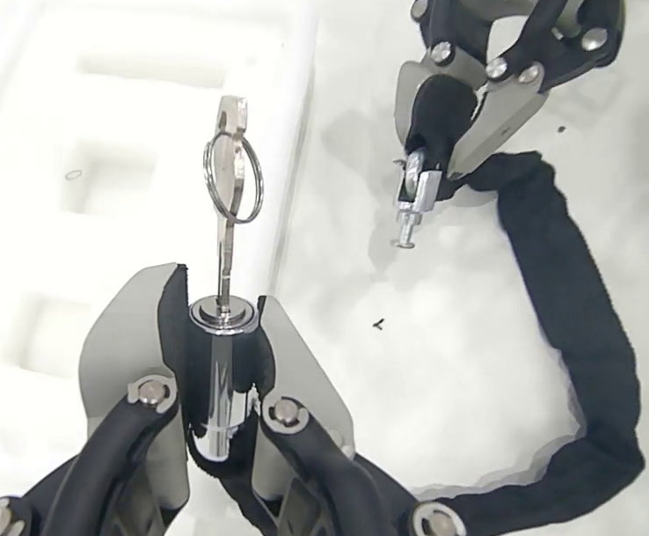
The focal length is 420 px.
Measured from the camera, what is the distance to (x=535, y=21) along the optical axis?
184 millimetres

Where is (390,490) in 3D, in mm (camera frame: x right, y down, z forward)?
(13, 43, 82)

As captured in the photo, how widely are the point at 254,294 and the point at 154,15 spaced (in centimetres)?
20.7

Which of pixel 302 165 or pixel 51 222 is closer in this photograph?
pixel 51 222

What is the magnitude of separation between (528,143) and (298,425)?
291 millimetres

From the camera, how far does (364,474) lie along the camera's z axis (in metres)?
0.078

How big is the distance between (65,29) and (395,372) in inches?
11.80

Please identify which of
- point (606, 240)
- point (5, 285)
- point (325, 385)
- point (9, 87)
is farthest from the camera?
point (606, 240)

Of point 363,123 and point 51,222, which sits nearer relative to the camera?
point 51,222

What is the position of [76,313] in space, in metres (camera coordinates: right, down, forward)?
(-0.127, 0.023, 0.196)

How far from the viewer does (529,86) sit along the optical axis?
0.644 feet

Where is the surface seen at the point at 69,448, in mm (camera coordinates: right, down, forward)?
(-111, 80, 160)

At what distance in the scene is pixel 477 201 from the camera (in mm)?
290

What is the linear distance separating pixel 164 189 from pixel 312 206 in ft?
0.303

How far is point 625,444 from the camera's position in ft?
0.721

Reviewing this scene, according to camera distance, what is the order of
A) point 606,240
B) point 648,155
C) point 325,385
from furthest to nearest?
1. point 648,155
2. point 606,240
3. point 325,385

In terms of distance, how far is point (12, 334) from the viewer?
18.5cm

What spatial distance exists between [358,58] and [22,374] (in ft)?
0.984

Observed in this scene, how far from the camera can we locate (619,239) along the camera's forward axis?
0.968 ft

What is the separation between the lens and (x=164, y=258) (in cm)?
20.5

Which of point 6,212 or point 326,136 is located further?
point 326,136

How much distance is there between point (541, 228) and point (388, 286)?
9.4 centimetres

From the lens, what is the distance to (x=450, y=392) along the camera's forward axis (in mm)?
239
